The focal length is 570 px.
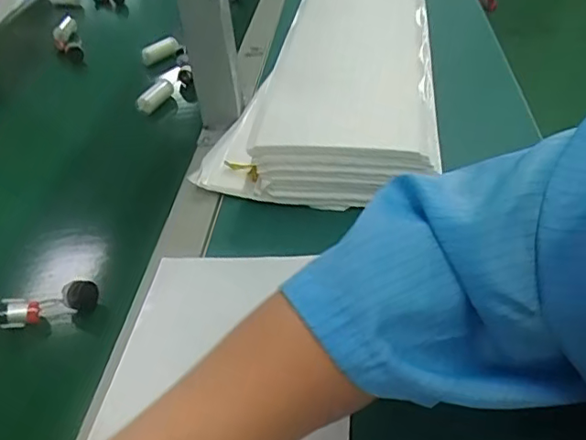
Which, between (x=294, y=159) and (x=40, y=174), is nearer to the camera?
(x=294, y=159)

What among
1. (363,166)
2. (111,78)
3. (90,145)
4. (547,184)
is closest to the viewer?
(547,184)

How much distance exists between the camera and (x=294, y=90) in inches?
22.21

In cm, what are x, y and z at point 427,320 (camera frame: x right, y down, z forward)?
(5.8, 4.3, 24.3)

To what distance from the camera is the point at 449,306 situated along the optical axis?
0.246 metres

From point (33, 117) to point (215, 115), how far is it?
86.4cm

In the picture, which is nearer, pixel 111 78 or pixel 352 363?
pixel 352 363

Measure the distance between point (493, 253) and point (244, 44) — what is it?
1.891 feet

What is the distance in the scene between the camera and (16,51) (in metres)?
1.196

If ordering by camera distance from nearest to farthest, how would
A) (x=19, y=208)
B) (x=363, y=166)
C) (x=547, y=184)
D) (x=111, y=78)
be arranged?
(x=547, y=184) → (x=363, y=166) → (x=111, y=78) → (x=19, y=208)

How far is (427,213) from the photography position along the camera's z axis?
0.254 meters

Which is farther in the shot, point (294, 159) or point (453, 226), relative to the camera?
point (294, 159)

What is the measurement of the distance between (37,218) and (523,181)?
4.593 feet

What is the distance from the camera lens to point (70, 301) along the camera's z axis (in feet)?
1.371

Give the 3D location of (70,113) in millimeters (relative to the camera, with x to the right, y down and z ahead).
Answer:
(-482, -231, 1257)

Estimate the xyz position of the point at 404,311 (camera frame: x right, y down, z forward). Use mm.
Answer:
(46, 38, 237)

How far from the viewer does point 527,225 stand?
23.3cm

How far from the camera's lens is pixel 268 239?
1.647ft

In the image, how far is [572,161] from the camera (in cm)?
23.2

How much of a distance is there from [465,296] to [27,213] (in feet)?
4.542

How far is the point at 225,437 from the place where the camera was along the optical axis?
0.208m

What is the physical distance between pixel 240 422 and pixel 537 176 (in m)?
0.155

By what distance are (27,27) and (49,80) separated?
0.111 m
